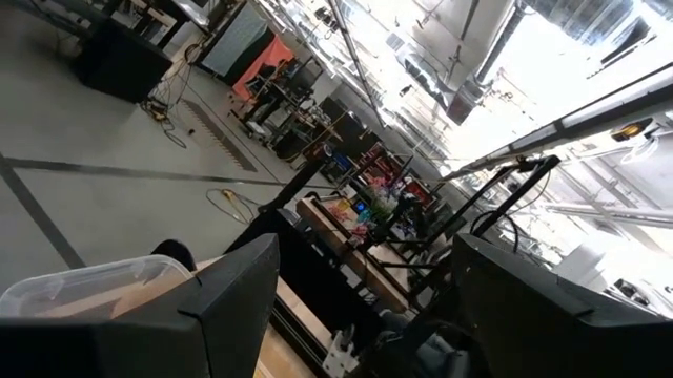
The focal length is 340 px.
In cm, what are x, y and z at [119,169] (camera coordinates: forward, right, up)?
(227.6, -148.1, 15.2)

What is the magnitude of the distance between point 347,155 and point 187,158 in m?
2.52

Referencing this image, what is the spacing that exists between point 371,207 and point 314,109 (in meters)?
3.28

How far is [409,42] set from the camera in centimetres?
477.3

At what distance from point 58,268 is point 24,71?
179.4 centimetres

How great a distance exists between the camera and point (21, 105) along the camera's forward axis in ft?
6.69

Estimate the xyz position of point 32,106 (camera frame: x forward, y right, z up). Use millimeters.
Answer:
(2108, -1921, 536)

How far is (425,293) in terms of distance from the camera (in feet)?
6.28

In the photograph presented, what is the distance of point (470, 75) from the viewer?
4.09 meters

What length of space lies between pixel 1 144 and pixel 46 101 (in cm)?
72.6

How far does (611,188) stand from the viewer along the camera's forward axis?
371.1cm

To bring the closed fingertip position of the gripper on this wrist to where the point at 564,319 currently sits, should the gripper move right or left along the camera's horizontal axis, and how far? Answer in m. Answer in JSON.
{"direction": "right", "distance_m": 0.030}

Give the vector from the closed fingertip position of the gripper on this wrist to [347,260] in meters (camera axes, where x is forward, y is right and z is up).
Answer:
(1.622, 0.033, -0.331)

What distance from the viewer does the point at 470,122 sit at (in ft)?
15.43

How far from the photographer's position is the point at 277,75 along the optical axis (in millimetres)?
5228

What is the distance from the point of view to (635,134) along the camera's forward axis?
9.416ft

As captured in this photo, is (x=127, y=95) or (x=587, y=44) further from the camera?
(x=127, y=95)

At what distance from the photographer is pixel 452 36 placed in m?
4.02

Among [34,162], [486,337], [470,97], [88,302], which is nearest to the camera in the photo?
[486,337]

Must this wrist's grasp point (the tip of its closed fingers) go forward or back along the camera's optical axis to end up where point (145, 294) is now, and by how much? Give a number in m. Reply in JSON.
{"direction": "forward", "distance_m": 0.293}

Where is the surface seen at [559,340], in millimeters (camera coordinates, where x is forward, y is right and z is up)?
(62, 40, -27)

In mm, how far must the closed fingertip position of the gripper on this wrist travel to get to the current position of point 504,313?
43

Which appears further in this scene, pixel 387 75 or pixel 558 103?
pixel 387 75

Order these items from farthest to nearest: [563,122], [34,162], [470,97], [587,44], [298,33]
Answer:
[298,33] → [470,97] → [563,122] → [587,44] → [34,162]

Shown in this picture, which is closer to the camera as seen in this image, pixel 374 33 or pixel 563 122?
pixel 563 122

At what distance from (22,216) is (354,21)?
183.07 inches
